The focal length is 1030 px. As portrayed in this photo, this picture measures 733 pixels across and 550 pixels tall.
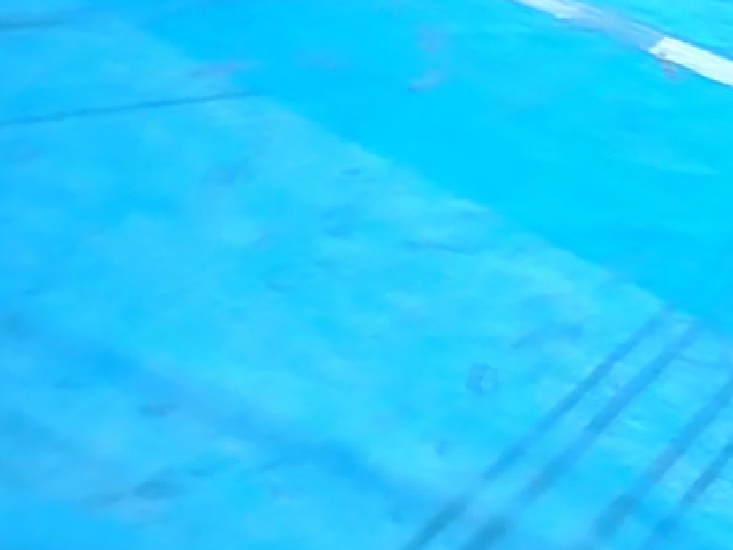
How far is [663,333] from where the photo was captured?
1.793ft

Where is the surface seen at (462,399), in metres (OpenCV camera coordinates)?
(0.048, 0.061, 0.504)

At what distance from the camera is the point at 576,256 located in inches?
23.77

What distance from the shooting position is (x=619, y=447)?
1.588ft

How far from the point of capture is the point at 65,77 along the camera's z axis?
75.1 centimetres

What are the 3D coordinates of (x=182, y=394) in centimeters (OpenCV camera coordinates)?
(-8.5, 5.6, 50.3)

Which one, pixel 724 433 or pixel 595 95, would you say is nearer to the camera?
pixel 724 433

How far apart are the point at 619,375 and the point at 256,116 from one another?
31.9 cm

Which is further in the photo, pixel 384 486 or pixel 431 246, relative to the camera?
pixel 431 246

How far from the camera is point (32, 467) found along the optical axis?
18.39 inches

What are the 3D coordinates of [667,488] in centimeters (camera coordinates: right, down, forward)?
(14.0, 9.9, 46.5)

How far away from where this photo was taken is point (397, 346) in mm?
532

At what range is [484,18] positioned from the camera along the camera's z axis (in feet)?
2.790

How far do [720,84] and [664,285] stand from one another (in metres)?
0.283

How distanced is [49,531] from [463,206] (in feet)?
1.008

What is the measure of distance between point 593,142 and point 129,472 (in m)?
0.390

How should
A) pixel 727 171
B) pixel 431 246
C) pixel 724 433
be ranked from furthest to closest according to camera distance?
1. pixel 727 171
2. pixel 431 246
3. pixel 724 433

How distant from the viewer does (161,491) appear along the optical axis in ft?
1.492

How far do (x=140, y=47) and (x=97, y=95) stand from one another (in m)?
0.083

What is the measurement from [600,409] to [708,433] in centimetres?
5.4

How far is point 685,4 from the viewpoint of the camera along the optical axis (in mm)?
906

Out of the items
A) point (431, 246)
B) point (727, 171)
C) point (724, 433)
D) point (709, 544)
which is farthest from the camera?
point (727, 171)
